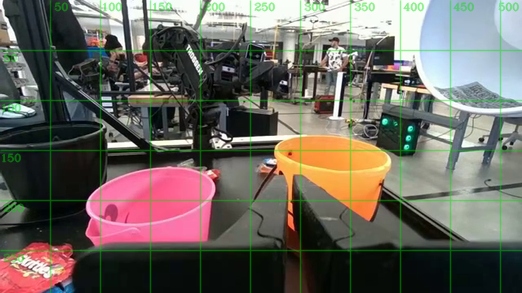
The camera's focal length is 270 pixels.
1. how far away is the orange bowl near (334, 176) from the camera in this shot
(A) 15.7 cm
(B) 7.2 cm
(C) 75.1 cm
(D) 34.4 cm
(D) 34.4 cm
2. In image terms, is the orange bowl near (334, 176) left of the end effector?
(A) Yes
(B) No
(B) No
